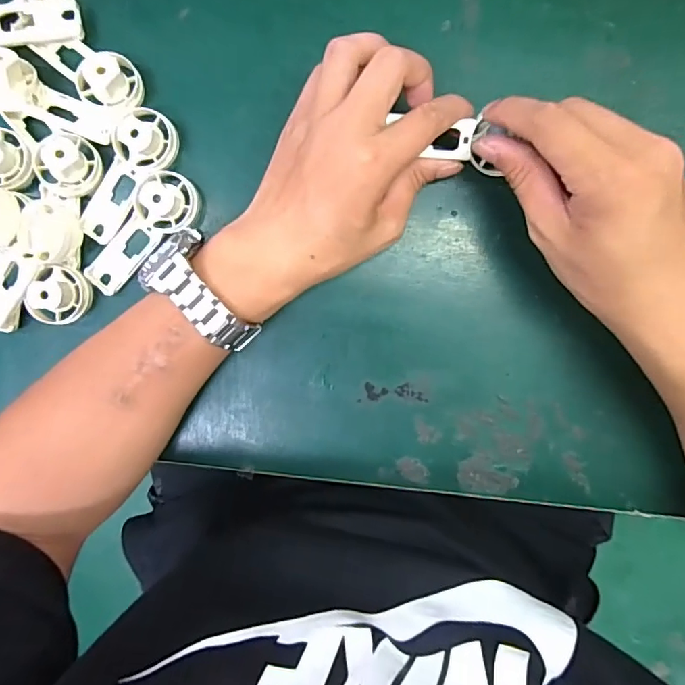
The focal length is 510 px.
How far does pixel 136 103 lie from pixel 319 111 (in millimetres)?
133

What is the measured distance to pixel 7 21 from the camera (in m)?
0.301

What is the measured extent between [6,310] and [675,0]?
47.8 cm

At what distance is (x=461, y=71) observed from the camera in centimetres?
32.4

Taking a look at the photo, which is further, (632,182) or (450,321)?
(450,321)

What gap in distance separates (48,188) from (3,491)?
19.0 cm

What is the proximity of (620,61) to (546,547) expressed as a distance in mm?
402

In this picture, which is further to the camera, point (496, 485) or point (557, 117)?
point (496, 485)

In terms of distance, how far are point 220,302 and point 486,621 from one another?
0.788ft

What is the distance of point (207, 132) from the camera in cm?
33.0

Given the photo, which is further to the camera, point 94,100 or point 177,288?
point 94,100

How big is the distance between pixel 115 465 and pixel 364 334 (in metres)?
0.174

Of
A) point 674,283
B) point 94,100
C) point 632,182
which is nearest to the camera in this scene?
point 632,182

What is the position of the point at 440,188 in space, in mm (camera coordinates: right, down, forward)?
(65, -104, 330)

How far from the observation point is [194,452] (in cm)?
35.4

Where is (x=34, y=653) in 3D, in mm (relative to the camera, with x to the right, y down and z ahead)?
(-143, 143, 244)

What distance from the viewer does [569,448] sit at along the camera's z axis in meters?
0.353

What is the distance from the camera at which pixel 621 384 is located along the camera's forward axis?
0.342m

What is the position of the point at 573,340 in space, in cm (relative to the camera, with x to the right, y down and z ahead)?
(15.3, -0.3, 34.1)

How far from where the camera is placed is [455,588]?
341 millimetres

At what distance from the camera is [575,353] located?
343 millimetres

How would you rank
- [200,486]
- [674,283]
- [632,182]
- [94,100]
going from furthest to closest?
[200,486] → [94,100] → [674,283] → [632,182]

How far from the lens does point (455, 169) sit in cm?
30.6
